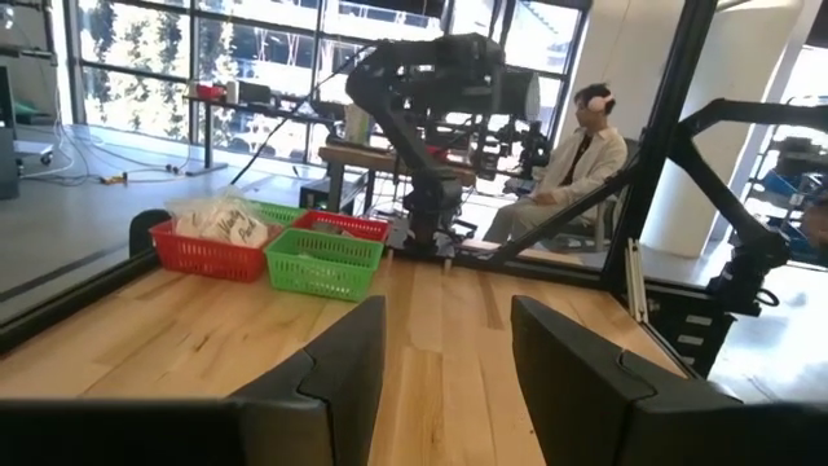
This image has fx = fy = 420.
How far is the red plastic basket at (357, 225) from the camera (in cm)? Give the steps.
True size ≈ 15.8 cm
Edge pixels: (299, 218), (388, 232)
Size in pixels = √((388 − 299)² + (232 − 218)²) = 90 px
Distance from the camera = focal length × true size / size in pixels = 420 × 15.8 / 90 = 73.7 cm
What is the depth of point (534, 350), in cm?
8.8
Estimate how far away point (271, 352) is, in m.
0.442
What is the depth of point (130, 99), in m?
4.200
